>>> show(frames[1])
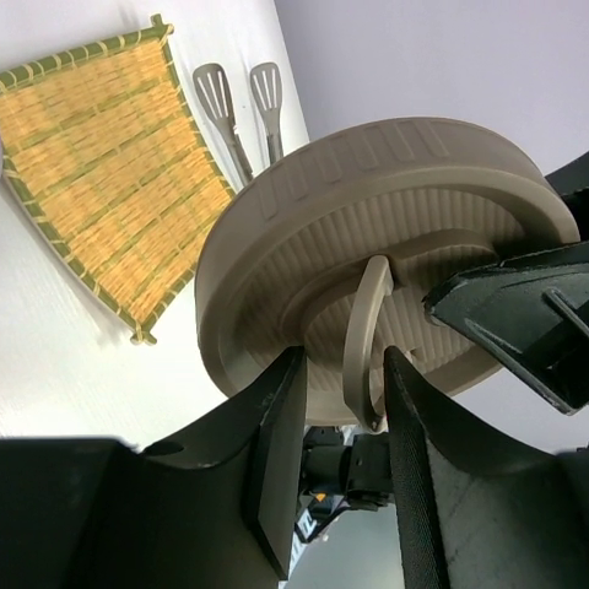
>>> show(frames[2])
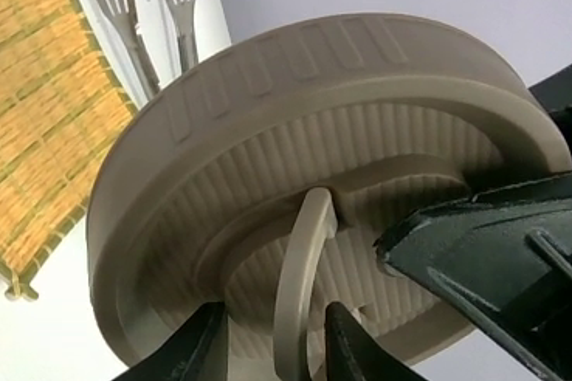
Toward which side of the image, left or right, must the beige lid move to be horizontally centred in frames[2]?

left

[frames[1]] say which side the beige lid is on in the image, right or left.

right

